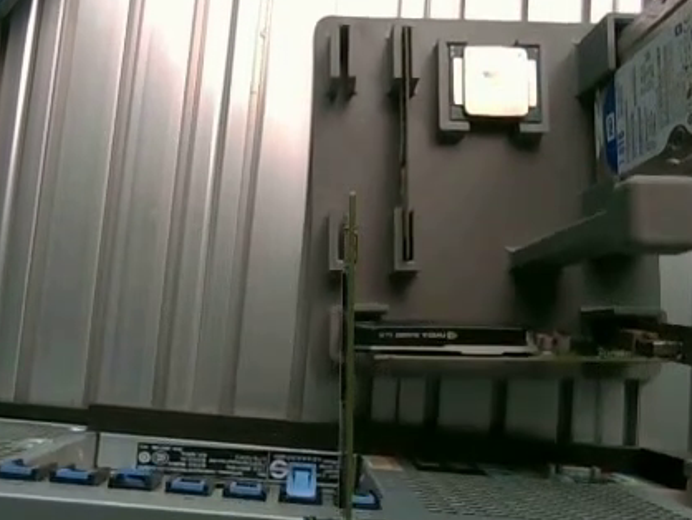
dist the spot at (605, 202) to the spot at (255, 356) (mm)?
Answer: 214 mm
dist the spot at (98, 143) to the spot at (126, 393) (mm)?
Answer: 150 mm
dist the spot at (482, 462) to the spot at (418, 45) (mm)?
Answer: 249 mm
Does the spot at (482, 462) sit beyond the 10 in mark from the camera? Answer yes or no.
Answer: yes
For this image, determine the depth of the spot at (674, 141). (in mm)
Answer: 317 mm
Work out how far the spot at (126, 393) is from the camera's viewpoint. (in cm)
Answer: 36.4 cm
